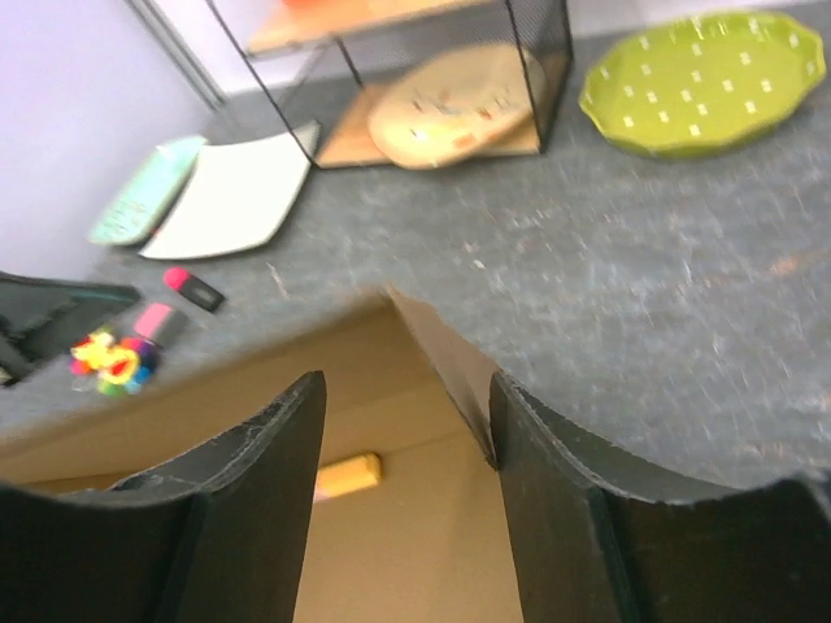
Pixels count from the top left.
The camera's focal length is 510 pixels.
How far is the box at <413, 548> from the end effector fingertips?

23.3 centimeters

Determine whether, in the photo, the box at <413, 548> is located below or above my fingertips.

below

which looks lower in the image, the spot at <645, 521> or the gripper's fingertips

the spot at <645, 521>

